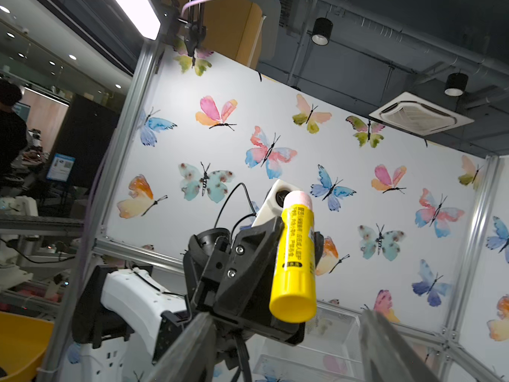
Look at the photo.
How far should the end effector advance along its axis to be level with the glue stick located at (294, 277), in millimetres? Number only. 37
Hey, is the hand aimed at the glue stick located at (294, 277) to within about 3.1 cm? yes
